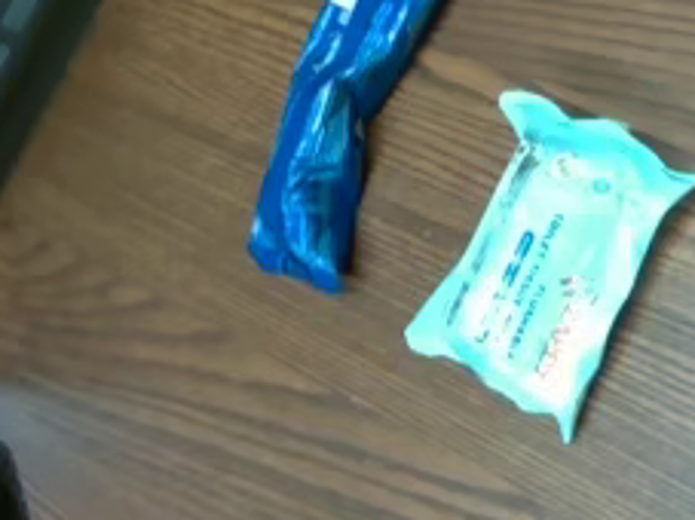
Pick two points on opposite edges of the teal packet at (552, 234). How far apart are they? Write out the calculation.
Actual size ≈ 11.6 cm
Edge pixels: (482, 376), (607, 124)
Size in pixels = √((607 − 482)² + (376 − 124)²) = 281 px
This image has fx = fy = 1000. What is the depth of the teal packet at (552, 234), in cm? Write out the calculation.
Depth = focal length × actual size ÷ size in pixels = 1000 × 11.6 ÷ 281 = 41.3 cm
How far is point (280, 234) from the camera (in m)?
0.447
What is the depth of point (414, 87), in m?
0.466
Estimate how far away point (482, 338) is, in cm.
40.6
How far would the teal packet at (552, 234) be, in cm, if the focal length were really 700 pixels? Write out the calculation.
Depth = focal length × actual size ÷ size in pixels = 700 × 11.6 ÷ 281 = 28.9 cm
